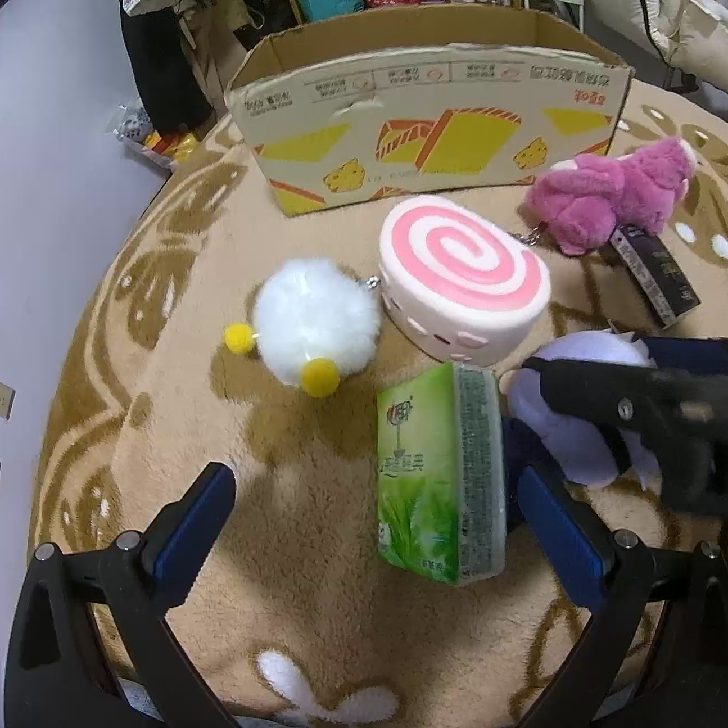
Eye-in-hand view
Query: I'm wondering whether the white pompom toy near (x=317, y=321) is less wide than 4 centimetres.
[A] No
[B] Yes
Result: A
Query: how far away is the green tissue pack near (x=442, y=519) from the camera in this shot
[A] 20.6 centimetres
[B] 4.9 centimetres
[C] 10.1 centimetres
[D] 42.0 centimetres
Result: C
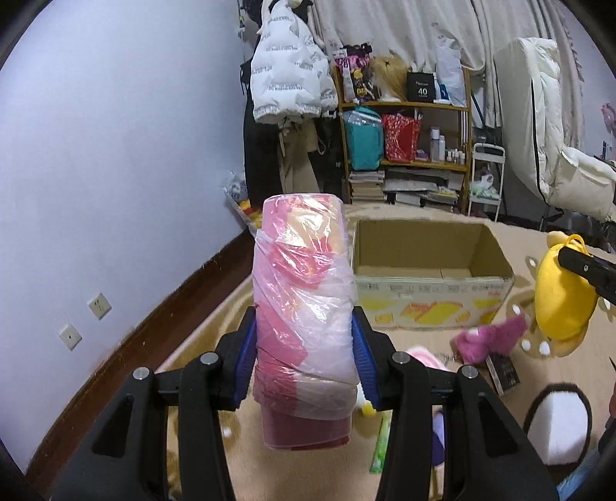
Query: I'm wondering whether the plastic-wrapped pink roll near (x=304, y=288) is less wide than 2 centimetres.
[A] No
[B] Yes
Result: A
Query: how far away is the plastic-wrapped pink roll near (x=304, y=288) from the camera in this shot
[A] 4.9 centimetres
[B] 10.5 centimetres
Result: B
